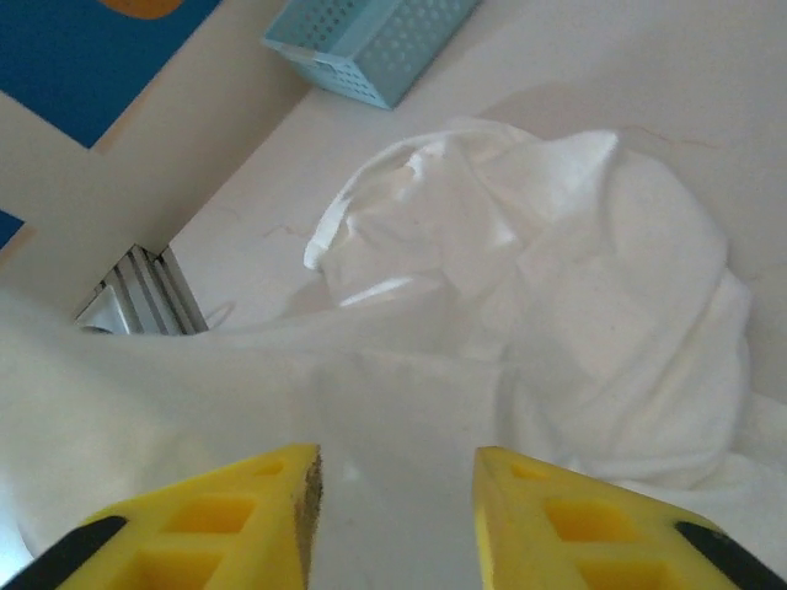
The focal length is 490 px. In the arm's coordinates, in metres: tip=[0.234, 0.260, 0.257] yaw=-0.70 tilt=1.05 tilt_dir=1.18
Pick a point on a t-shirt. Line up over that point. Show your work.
T-shirt: at (555, 309)
Where the gripper would land: (590, 531)
Offset right in the image ≈ 0.004 m
Offset up in the image ≈ 0.137 m
Image right, in the arm's axes = (cos(yaw), sin(yaw)) = (cos(-0.70), sin(-0.70)) = (0.765, -0.644)
Image up, in the arm's axes = (-sin(yaw), cos(yaw)) = (0.644, 0.765)
Move = offset right × image right + offset up × image up = 0.004 × (0.765, -0.644) + 0.137 × (0.644, 0.765) = (0.091, 0.102) m
New position = tip + move = (0.234, 0.260) + (0.091, 0.102) = (0.325, 0.362) m
Length of the move = √(0.091² + 0.102²) = 0.137 m
Lined up before moving (within 0.02 m)? 0.137 ≥ 0.02, so no
